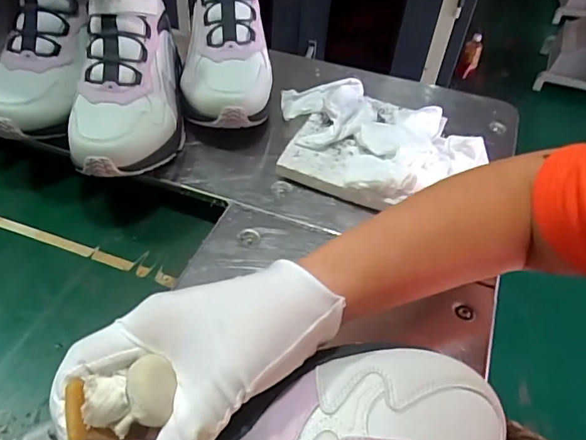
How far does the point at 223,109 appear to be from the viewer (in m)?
0.476

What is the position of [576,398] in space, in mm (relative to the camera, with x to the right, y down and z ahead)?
(594, 378, 1111)

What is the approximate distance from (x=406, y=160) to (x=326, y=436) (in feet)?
0.952

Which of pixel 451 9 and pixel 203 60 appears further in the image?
pixel 451 9

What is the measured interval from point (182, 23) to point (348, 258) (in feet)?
6.130

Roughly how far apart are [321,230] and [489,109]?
0.290 meters

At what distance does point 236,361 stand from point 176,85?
383 millimetres

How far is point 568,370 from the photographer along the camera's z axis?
110.6cm

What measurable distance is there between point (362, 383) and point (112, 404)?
11.8 centimetres

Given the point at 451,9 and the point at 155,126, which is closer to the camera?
the point at 155,126

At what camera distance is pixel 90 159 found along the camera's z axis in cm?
41.1

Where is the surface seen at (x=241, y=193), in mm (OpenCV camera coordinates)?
(-49, -25, 463)

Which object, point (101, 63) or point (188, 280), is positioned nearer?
point (188, 280)

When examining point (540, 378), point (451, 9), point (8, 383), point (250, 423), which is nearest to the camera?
point (250, 423)

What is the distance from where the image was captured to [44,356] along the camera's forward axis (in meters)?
0.367

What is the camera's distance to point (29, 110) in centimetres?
44.4

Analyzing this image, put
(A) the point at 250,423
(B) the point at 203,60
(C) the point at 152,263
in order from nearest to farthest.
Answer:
(A) the point at 250,423 → (C) the point at 152,263 → (B) the point at 203,60

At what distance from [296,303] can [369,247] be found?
0.195 ft

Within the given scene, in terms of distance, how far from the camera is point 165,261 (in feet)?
1.445

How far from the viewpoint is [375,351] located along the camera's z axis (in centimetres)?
26.9

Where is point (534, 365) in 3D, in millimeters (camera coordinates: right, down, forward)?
(510, 311, 1111)

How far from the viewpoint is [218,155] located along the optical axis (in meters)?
0.505

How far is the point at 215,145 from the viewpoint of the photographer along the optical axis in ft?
1.687
